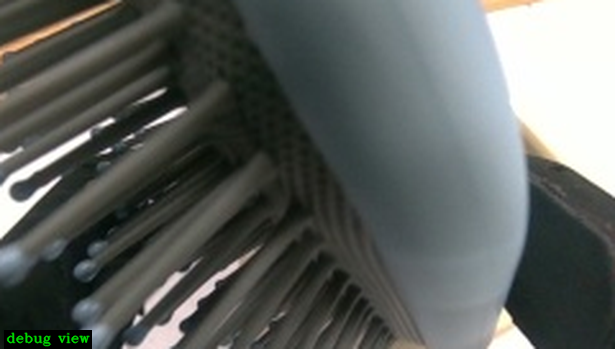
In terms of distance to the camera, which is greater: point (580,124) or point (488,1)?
Point (488,1).

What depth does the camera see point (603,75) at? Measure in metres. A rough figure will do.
Roughly 0.37 meters.

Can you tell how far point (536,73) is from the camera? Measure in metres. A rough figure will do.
Roughly 0.36 meters.

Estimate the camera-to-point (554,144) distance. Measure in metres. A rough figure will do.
Roughly 0.32 meters.

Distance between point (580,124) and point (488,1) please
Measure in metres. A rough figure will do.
Roughly 0.13 meters.

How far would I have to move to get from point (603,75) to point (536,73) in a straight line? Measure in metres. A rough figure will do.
Roughly 0.05 meters.

